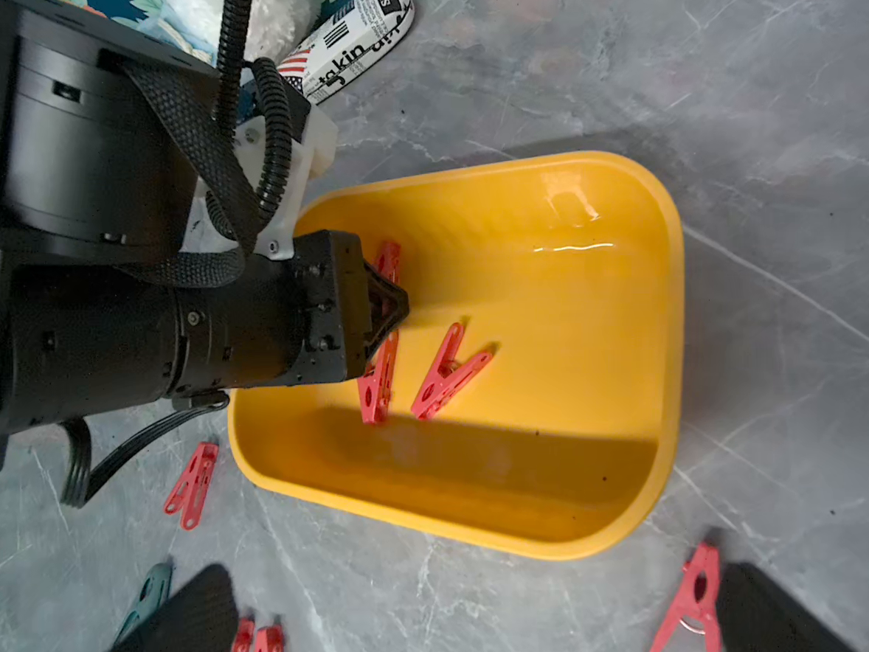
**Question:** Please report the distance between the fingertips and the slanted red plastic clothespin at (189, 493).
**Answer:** About 33.9 cm.

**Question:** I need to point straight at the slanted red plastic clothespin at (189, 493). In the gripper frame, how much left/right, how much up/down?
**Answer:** 20.0 cm to the left, 18.5 cm down.

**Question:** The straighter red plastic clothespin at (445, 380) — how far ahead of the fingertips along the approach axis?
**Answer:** About 17.7 cm.

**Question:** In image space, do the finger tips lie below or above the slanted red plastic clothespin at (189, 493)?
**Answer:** Below.

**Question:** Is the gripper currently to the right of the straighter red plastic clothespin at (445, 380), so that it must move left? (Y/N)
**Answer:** Y.

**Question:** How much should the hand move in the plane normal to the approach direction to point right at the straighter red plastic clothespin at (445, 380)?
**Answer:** 1.1 cm to the left, 7.4 cm down.

